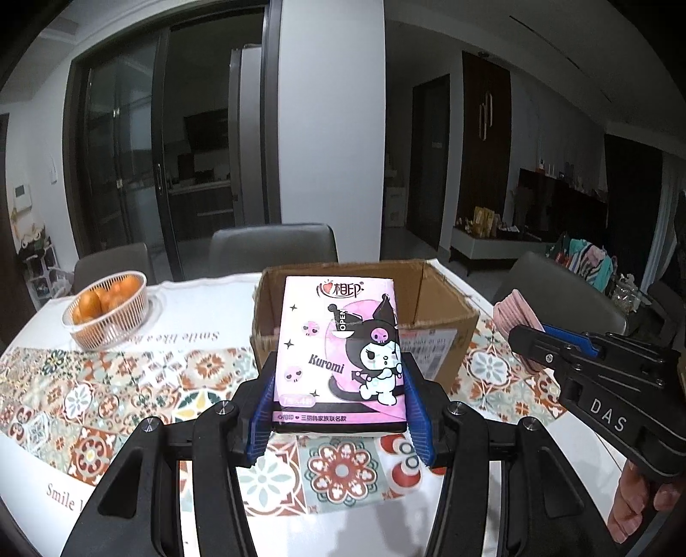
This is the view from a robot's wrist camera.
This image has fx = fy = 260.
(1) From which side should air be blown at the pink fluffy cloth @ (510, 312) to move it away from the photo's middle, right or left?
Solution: left
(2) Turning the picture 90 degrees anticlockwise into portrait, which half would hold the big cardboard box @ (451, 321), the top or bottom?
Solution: top
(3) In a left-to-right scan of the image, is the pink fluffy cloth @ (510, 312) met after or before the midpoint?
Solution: after
